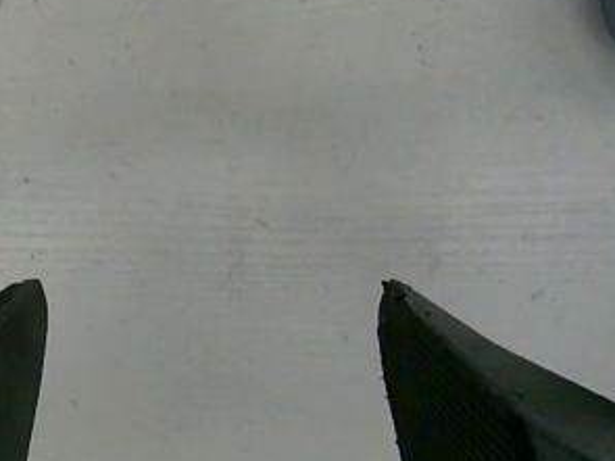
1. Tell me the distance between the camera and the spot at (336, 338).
316 mm
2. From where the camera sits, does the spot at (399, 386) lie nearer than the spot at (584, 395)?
no
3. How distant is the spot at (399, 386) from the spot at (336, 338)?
180 mm
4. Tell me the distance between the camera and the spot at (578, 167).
299 mm
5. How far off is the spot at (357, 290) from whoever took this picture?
311 mm
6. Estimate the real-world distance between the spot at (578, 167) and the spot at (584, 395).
216 mm
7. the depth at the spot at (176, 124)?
297 mm
